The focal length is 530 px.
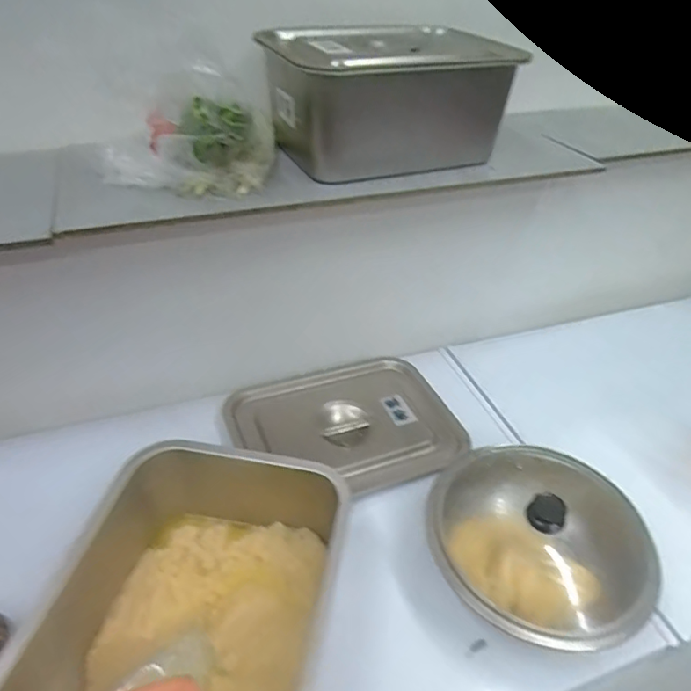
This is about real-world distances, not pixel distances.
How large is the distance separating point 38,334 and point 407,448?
61.7 centimetres

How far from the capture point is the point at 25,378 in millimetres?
939

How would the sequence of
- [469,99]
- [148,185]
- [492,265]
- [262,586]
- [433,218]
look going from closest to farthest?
[262,586]
[148,185]
[469,99]
[433,218]
[492,265]

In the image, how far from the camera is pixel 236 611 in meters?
0.58

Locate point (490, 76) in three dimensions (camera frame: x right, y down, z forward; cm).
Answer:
(20.8, -38.7, 76.4)

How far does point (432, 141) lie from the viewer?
2.627 feet

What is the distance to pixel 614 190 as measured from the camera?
1024mm

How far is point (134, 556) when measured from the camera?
1.978 feet

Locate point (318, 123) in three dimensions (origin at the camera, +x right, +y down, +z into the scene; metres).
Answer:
(-0.036, -0.294, 0.703)

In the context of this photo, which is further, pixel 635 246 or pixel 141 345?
pixel 635 246

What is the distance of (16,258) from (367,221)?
0.52 metres

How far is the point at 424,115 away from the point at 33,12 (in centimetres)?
52.3

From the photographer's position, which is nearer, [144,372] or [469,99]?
[469,99]

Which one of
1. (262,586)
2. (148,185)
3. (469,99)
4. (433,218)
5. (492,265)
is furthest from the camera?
(492,265)

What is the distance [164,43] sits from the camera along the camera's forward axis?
69.7 centimetres

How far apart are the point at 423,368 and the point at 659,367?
51.9cm

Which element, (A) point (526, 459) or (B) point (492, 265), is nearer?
(A) point (526, 459)

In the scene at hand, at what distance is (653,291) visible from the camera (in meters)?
1.19

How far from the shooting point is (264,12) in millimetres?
892

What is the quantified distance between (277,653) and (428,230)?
2.305 ft

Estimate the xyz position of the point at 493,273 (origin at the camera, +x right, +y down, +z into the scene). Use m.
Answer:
(0.294, -0.142, 1.054)

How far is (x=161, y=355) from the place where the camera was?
102.2 cm

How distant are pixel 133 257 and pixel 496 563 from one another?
0.61m
